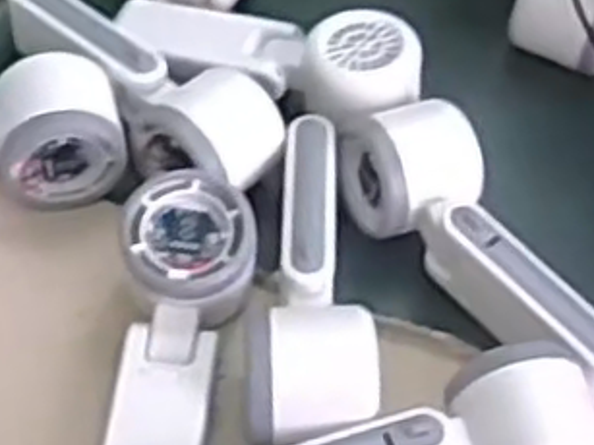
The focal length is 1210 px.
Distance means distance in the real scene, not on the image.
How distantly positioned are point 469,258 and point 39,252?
0.659ft

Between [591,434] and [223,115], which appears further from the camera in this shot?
[223,115]

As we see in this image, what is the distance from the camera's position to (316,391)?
1.601ft

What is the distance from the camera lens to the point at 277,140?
57.8cm

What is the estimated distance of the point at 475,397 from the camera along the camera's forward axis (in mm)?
500

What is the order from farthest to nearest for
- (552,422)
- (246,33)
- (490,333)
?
(246,33) → (490,333) → (552,422)

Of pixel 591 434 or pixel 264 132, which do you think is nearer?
pixel 591 434

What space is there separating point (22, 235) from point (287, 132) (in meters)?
0.135

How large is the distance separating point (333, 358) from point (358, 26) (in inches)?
7.46

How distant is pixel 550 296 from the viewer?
0.531 m

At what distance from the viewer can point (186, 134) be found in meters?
0.555

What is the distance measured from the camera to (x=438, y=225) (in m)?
0.559

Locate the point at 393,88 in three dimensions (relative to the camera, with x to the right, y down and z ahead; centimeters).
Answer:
(4.8, -6.6, 59.4)

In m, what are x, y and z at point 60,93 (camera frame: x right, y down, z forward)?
(-0.113, -0.062, 0.578)

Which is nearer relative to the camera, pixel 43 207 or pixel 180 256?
pixel 180 256

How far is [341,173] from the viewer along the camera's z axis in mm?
590

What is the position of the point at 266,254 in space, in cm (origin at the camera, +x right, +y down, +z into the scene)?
(-1.4, 1.5, 55.8)

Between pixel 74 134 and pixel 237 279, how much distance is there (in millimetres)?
106

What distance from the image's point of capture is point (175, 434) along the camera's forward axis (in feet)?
1.611

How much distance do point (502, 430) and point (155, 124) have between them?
0.696ft

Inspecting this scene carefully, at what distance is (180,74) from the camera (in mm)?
597

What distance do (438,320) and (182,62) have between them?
18.2 cm

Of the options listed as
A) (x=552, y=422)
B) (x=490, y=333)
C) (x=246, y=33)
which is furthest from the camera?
(x=246, y=33)
